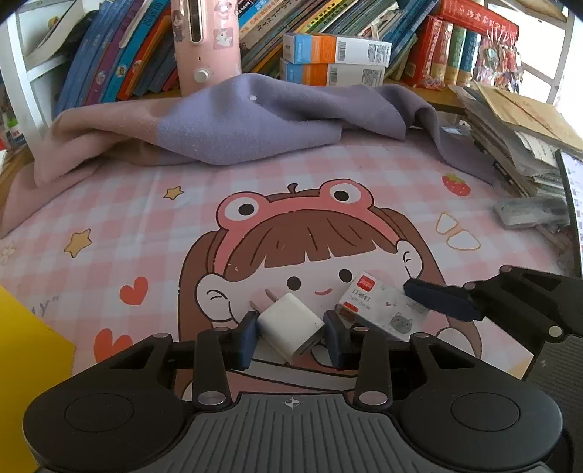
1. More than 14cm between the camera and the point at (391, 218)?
Yep
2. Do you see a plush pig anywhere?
Nope
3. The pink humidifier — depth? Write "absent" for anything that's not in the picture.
24.8cm
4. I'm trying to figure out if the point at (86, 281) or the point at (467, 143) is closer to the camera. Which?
The point at (86, 281)
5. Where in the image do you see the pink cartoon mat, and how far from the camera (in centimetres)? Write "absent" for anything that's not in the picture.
(145, 218), 22.6cm
